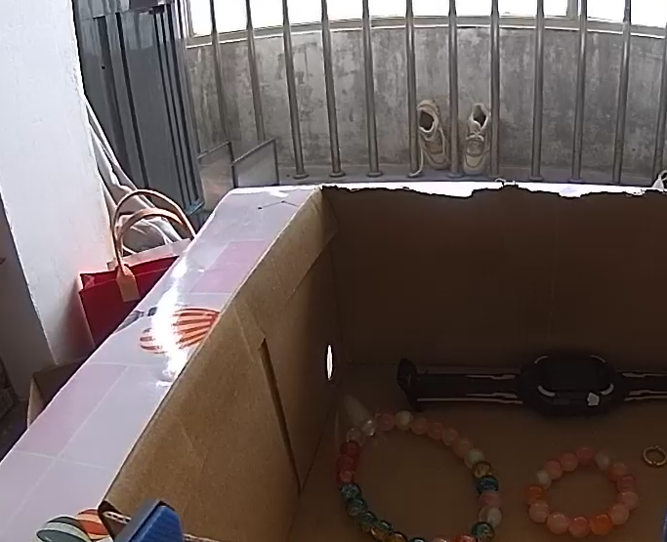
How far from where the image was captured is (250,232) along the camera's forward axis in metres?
0.549

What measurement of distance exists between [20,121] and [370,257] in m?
0.895

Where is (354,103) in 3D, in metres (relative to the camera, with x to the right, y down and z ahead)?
(0.062, -0.605, 2.102)

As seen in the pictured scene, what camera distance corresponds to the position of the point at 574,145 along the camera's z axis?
1937mm

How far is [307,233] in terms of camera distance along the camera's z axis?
27.5cm

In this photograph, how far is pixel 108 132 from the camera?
1.293 metres

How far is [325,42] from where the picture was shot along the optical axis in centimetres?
202.2

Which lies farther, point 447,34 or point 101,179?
point 447,34

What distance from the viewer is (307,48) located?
6.734ft

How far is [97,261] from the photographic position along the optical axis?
3.831 feet

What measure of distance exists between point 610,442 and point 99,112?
1.270 metres

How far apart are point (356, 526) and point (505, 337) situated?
133 millimetres

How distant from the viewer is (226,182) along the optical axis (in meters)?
1.933

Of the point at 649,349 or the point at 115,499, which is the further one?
the point at 649,349

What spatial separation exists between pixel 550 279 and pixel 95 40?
1.232 metres

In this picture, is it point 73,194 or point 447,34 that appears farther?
point 447,34

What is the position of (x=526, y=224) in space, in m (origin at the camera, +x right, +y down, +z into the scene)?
(0.095, -0.024, 0.285)

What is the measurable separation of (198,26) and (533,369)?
2.175 metres

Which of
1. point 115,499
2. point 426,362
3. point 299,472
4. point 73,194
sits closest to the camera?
point 115,499

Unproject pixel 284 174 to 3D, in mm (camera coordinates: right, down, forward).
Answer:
(-192, -374, 2297)

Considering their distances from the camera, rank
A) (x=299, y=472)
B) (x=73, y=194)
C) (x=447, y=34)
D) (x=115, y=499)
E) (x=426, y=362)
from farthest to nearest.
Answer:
(x=447, y=34)
(x=73, y=194)
(x=426, y=362)
(x=299, y=472)
(x=115, y=499)

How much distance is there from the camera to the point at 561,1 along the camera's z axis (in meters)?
1.730

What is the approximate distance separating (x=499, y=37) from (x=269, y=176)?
36.76 inches
